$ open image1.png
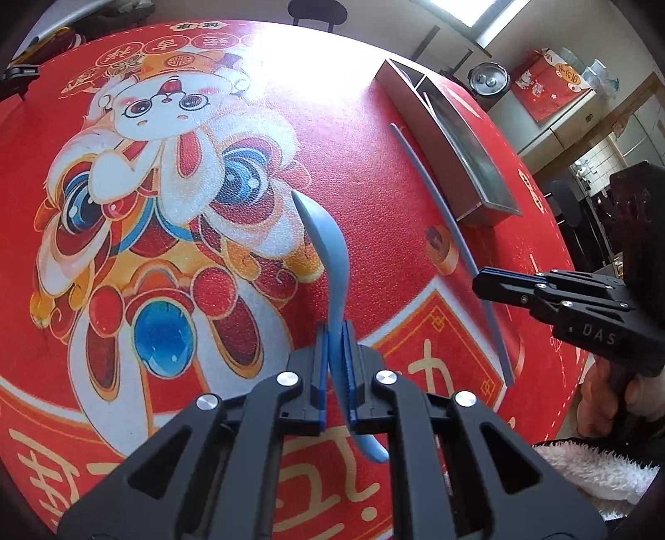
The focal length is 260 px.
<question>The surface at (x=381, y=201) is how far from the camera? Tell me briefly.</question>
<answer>It's 198 mm away.</answer>
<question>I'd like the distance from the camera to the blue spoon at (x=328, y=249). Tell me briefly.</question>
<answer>Its depth is about 115 mm.</answer>
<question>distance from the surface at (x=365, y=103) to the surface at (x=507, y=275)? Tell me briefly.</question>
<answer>Roughly 247 mm in a straight line.</answer>
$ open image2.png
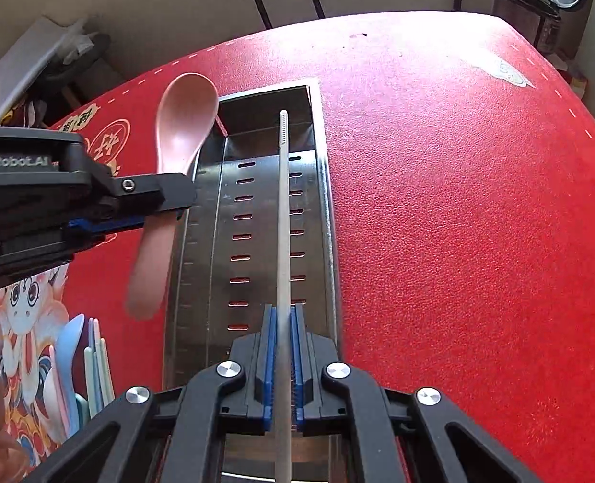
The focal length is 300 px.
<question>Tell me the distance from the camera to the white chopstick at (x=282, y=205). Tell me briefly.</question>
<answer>Roughly 149 mm from the viewpoint.</answer>
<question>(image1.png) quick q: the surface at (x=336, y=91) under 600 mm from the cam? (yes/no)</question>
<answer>yes</answer>
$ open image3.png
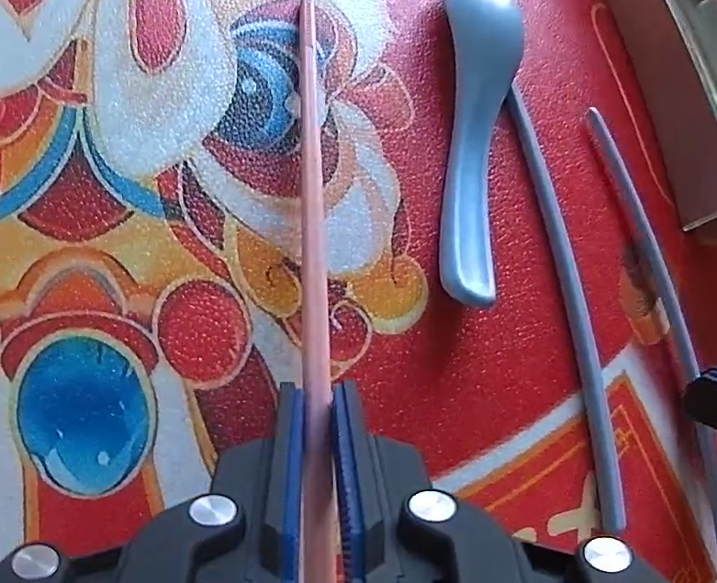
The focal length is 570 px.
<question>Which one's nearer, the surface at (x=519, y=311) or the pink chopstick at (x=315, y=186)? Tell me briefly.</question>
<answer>The closer one is the pink chopstick at (x=315, y=186).</answer>
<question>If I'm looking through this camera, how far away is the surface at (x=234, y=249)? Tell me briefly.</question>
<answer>It's about 151 mm away.</answer>
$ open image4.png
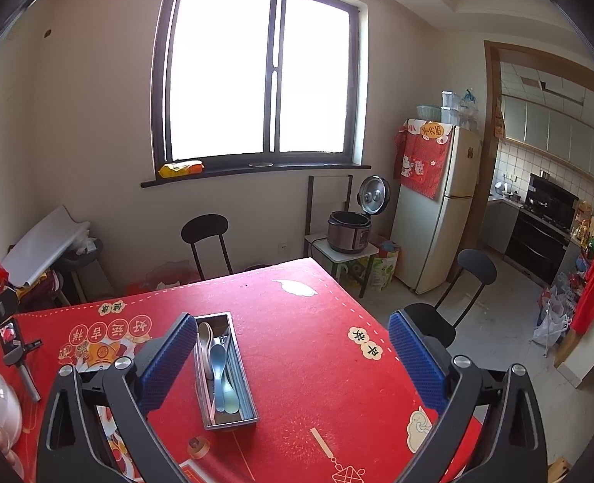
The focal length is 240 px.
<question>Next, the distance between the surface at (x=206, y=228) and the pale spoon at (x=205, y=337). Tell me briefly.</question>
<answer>Around 720 mm, point to point.</answer>
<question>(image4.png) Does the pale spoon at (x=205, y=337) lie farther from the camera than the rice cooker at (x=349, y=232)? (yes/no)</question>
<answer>no</answer>
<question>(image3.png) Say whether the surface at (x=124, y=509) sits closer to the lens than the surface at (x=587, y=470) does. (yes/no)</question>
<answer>yes</answer>
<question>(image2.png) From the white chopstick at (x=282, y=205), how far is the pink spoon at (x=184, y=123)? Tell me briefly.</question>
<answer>Approximately 79 mm.</answer>
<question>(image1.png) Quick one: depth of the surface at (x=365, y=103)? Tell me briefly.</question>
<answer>About 261 mm.</answer>
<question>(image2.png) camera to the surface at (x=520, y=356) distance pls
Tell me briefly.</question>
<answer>Depth: 143 mm.</answer>
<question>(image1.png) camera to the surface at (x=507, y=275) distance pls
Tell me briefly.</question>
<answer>I'd say 143 mm.</answer>
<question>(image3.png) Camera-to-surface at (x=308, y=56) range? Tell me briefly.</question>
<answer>The surface at (x=308, y=56) sits about 173 mm away.</answer>
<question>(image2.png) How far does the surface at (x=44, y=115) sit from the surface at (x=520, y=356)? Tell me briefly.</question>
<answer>Straight line: 1156 mm.</answer>
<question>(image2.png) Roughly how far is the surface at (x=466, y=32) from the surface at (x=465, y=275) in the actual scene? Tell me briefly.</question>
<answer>About 342 mm.</answer>
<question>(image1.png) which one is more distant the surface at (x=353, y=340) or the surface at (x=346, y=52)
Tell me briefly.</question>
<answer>The surface at (x=346, y=52) is farther.</answer>
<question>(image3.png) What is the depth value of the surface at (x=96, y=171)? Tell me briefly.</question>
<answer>Somewhere near 140 mm.</answer>
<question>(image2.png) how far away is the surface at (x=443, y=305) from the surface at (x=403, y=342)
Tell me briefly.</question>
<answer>35 mm</answer>
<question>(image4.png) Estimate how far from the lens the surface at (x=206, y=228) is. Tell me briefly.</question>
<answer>Its depth is about 1105 mm.</answer>
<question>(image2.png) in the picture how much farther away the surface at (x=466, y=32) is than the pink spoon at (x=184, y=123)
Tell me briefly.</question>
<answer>Close to 117 mm.</answer>
